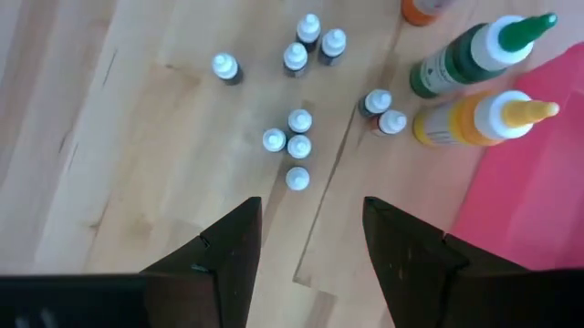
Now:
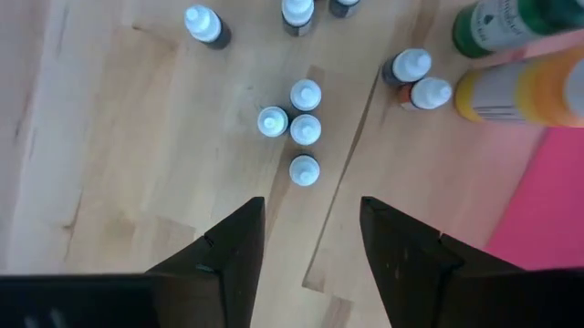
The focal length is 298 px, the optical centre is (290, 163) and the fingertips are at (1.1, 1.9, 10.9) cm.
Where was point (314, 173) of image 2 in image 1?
[305, 181]
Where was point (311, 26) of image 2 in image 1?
[305, 71]
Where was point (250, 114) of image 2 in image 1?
[255, 134]
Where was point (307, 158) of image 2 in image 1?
[300, 168]
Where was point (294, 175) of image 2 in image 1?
[289, 182]
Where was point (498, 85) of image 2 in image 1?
[441, 118]
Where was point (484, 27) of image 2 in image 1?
[428, 77]
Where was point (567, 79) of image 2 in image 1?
[474, 115]
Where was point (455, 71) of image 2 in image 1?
[412, 107]
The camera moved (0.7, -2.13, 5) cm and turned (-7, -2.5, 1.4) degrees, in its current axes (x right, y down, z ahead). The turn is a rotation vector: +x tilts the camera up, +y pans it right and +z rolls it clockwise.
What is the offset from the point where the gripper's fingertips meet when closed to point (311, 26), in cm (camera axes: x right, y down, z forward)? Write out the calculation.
Same point in image 1: (305, 71)
Lens distortion: small
Corrected for the turn = (305, 71) rotated by (7, 2.5, -1.4) degrees = (316, 28)
Shift in x = 316 - 311 = 5 px, too small to triangulate
Depth: about 19.3 cm
Right of the camera = (x - centre x) * depth / focal length = (311 - 290) * 19.3 / 298 = 1.4 cm
Down from the camera = (y - centre y) * depth / focal length = (26 - 163) * 19.3 / 298 = -8.9 cm
From the fingertips = (right, down, depth) - fingertips = (1.4, -8.9, 19.3) - (1.1, 1.9, 10.9) = (0.3, -10.8, 8.4) cm
If I closed now, would that point be between the fingertips? no
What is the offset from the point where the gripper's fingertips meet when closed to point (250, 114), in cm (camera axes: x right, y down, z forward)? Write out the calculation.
Same point in image 1: (255, 134)
Lens distortion: small
Corrected for the turn = (255, 134) rotated by (7, 2.5, -1.4) degrees = (266, 98)
Shift in x = 266 - 250 = 16 px
Pixels from centre = 266 - 290 = -24 px
Depth = (focal length * move right - pixels from centre * move ahead) / shift = (298 * 0.7 - (-24) * 5) / 16 = (208.6 - (-120)) / 16 = 328.6 / 16 = 20.5 cm
Right of the camera = (x - centre x) * depth / focal length = (250 - 290) * 20.5 / 298 = -2.8 cm
Down from the camera = (y - centre y) * depth / focal length = (114 - 163) * 20.5 / 298 = -3.4 cm
From the fingertips = (right, down, depth) - fingertips = (-2.8, -3.4, 20.5) - (1.1, 1.9, 10.9) = (-3.9, -5.3, 9.6) cm
If I closed now, would that point be between the fingertips? no
